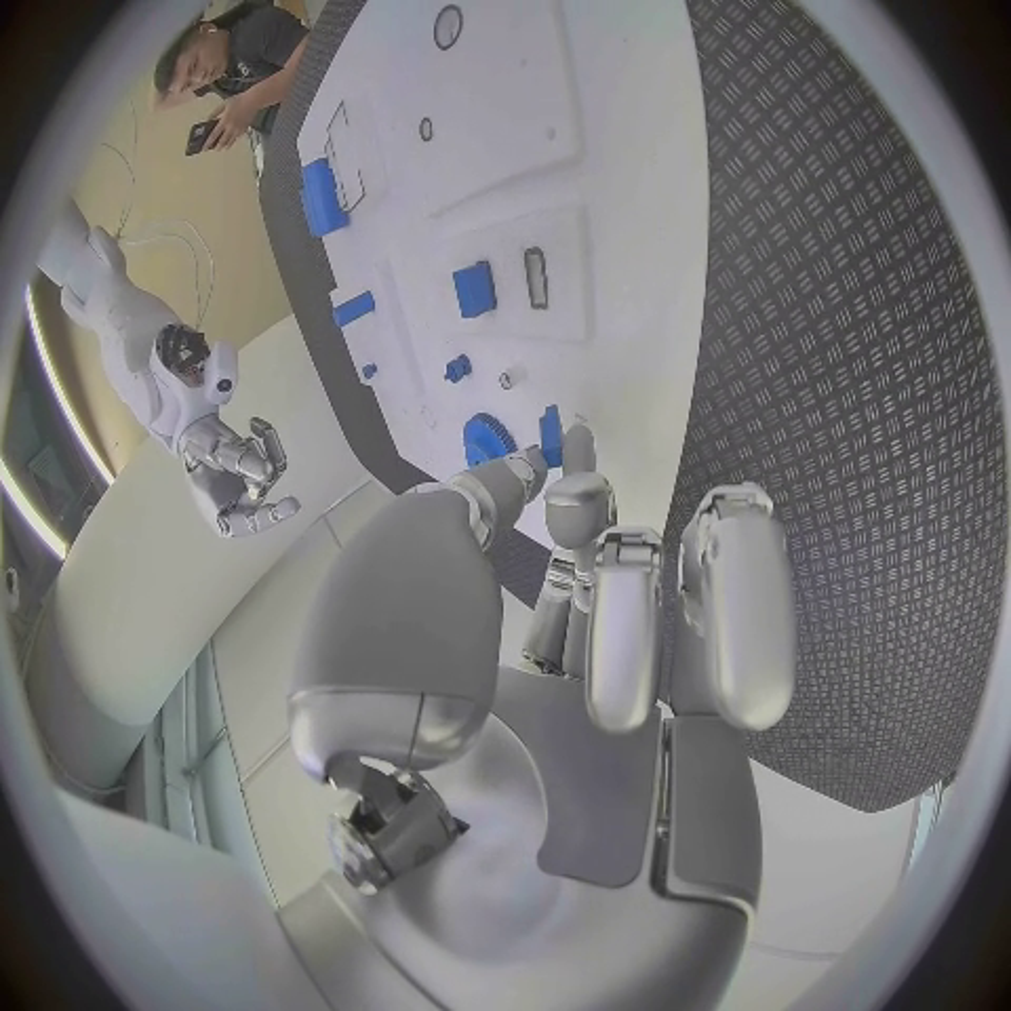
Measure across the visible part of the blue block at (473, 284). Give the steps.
Real size ~ 2.0 cm
Opposite edges: (470, 266), (479, 311)
Size in the image = sqrt((479 - 470)**2 + (311 - 266)**2) = 46 px
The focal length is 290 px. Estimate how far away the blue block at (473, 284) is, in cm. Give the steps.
Depth = focal length * real size / size in the image = 290 * 2.0 / 46 = 12.6 cm
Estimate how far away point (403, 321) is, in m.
0.21
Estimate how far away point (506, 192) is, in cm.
10.2
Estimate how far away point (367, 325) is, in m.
0.24
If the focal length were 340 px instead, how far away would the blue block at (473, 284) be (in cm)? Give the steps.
Depth = focal length * real size / size in the image = 340 * 2.0 / 46 = 14.8 cm
